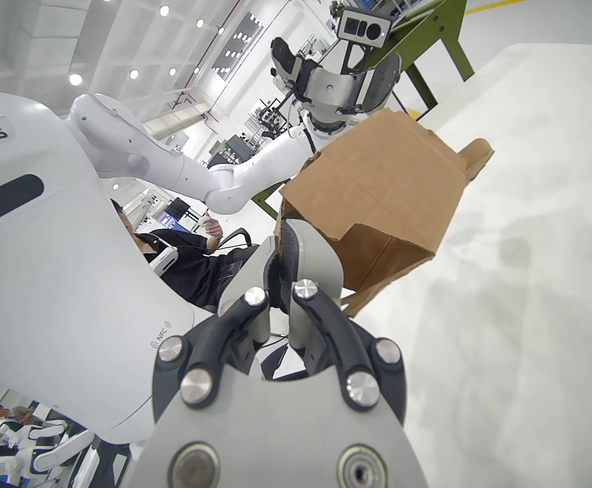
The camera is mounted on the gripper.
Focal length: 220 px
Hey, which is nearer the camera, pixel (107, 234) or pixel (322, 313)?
That would be pixel (322, 313).
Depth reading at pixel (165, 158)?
Maybe 45.5 cm.
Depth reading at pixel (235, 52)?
That's 598.3 cm.
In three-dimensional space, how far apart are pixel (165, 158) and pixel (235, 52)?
I'd say 750.6 cm.
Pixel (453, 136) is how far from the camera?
Close to 42.0 cm.
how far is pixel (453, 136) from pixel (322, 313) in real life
Around 52.3 cm.
